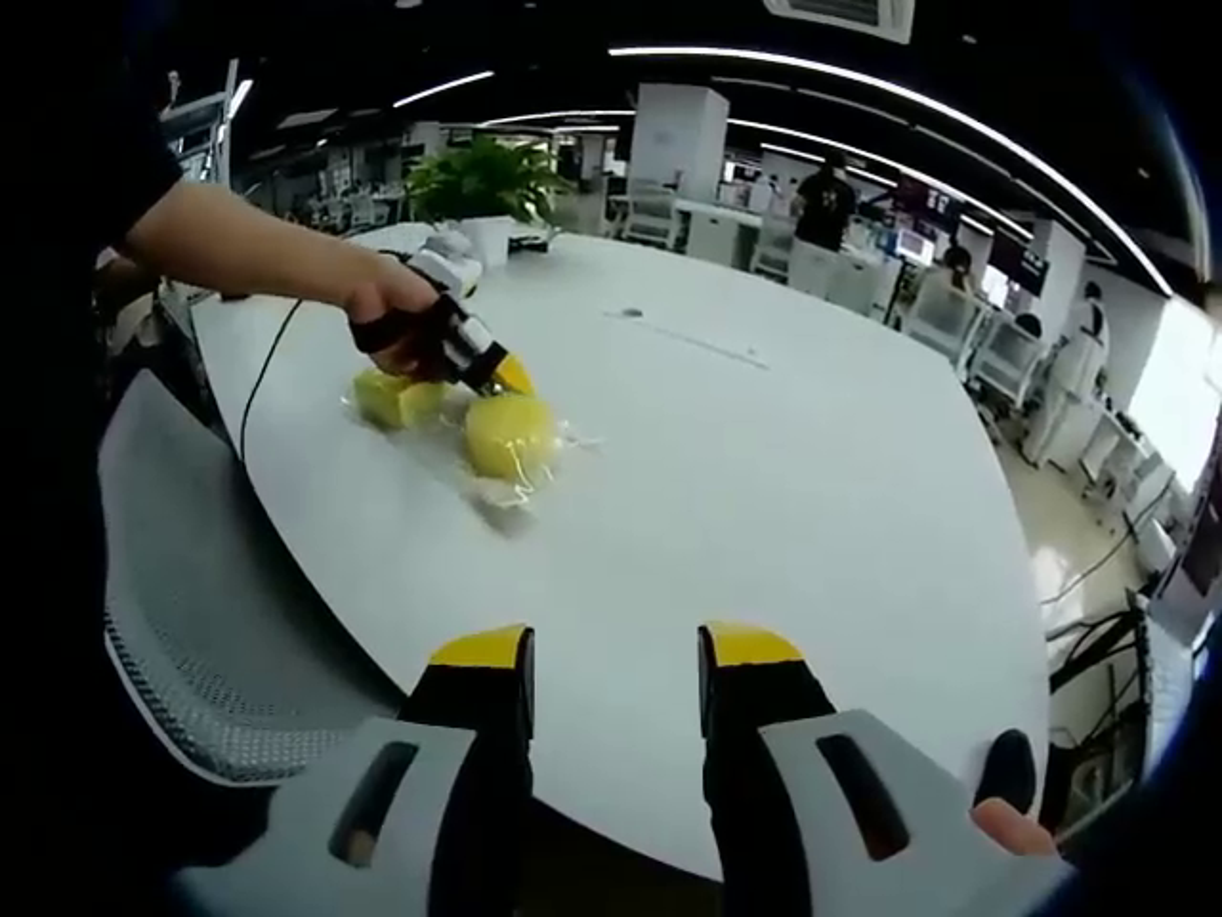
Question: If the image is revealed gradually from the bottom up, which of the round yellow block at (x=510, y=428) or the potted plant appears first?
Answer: the round yellow block

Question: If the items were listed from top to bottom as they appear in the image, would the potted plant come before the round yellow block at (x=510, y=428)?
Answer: yes

